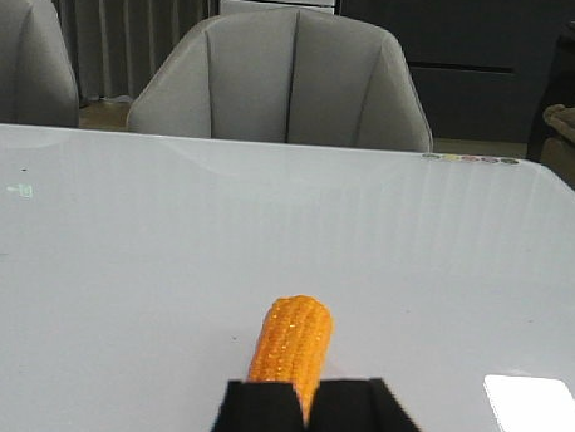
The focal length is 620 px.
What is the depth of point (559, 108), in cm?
162.9
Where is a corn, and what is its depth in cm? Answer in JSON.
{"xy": [291, 339], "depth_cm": 37.8}
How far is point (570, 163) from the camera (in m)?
1.508
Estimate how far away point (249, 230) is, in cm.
61.6
